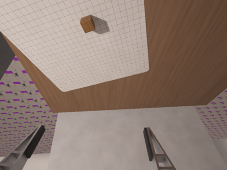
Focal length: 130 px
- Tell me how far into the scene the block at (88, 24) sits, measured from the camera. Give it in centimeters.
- Its depth is about 26.8 cm.
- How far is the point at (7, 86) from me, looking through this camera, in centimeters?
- 158.6 cm from the camera.
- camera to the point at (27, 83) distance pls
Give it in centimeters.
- Around 157.6 cm.
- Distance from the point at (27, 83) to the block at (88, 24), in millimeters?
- About 1642 mm apart.
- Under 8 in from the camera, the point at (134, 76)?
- No.
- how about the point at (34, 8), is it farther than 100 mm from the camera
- Yes.
